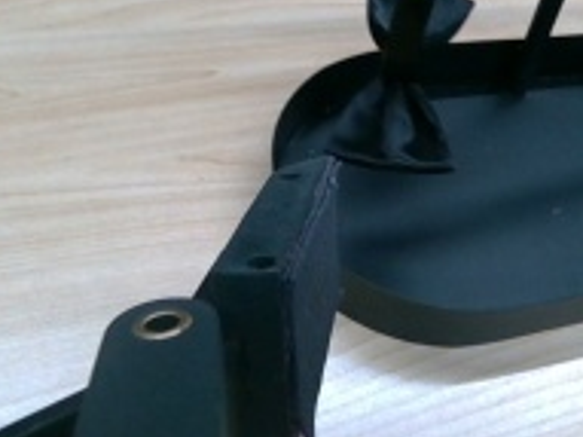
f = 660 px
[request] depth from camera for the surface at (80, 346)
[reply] approx. 25.9 centimeters
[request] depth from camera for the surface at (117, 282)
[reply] approx. 27.6 centimeters
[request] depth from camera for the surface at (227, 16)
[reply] approx. 38.6 centimeters
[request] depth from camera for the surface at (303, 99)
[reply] approx. 31.3 centimeters
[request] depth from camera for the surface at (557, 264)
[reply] approx. 28.8 centimeters
